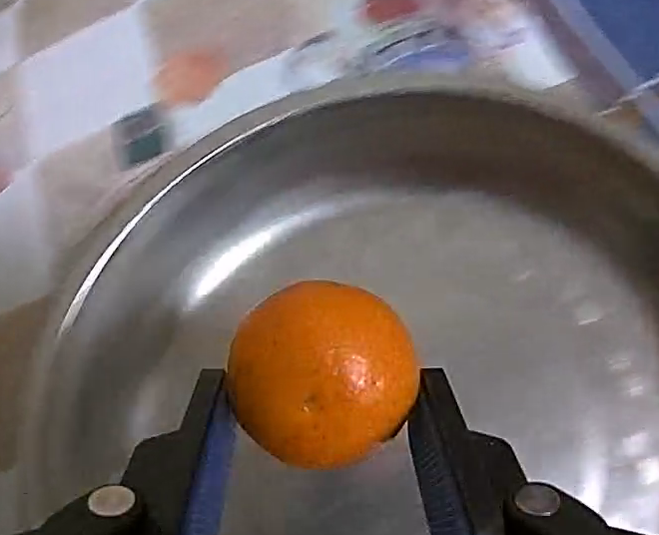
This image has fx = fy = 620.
depth of the point at <46, 399> ... 6.7 inches
more distant of the point at <292, 149> / the point at <199, 129> ... the point at <199, 129>
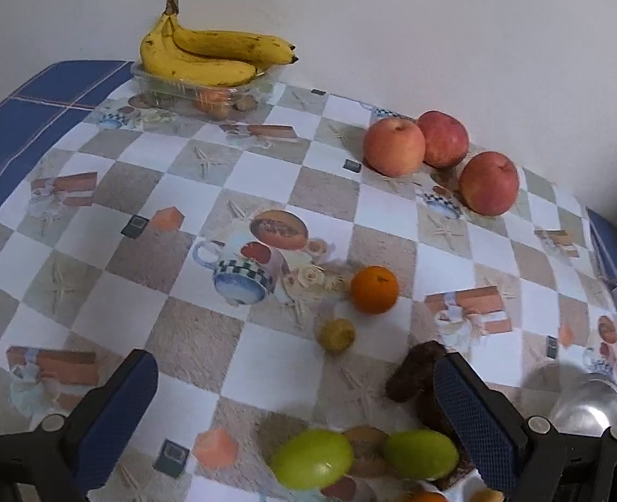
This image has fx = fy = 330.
depth of the point at <110, 480> ... 6.2 inches
